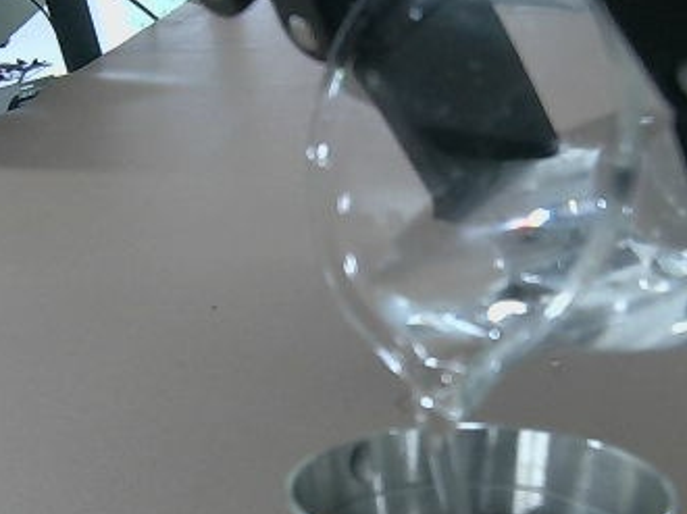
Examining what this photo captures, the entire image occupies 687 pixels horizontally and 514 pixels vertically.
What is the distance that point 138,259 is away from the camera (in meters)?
0.617

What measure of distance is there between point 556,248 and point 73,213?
0.622 m

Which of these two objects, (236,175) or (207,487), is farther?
(236,175)

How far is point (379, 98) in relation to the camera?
4.91 inches

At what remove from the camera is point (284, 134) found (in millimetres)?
785

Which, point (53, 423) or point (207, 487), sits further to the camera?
point (53, 423)

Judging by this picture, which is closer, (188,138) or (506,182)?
(506,182)

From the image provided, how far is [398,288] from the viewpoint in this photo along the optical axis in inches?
4.81

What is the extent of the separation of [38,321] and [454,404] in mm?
486

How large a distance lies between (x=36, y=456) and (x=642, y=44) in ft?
1.362

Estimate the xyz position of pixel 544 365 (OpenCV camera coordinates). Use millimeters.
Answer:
(96, 52, 456)

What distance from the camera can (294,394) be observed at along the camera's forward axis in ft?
1.524

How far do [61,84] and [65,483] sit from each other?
0.653 meters

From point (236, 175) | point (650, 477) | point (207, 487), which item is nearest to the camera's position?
point (650, 477)

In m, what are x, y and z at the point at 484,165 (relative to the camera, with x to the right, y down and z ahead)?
(0.018, -0.012, 0.127)

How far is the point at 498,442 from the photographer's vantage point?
0.420 feet

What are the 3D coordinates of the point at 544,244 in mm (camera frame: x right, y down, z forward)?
(24, -2, 117)

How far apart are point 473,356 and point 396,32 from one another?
4.2 cm

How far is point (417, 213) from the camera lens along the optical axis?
0.127 meters

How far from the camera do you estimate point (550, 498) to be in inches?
4.89

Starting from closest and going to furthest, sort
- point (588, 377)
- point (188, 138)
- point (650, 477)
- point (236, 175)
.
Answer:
point (650, 477)
point (588, 377)
point (236, 175)
point (188, 138)

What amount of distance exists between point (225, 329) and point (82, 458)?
11.3 cm

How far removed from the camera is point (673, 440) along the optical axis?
15.59 inches
